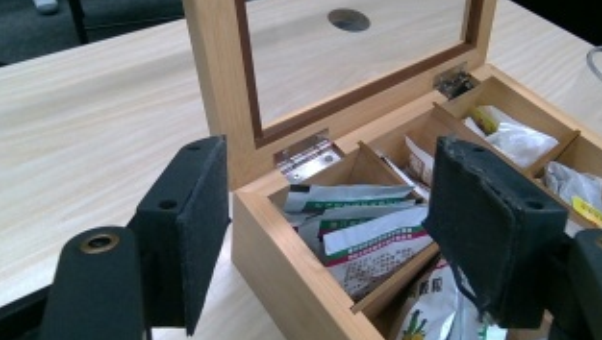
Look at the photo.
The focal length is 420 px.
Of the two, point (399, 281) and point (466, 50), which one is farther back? Point (466, 50), by depth.
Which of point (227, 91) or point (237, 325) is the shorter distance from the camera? Point (227, 91), it seems.
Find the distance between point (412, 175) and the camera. I'd say 10.7 inches.
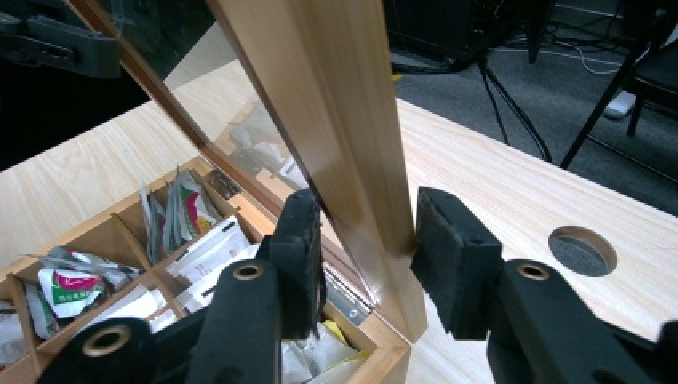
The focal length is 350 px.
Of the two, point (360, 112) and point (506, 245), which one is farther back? Point (506, 245), by depth.
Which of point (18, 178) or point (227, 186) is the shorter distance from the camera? Point (227, 186), it seems.
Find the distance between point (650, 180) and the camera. I'd say 43.9 inches.
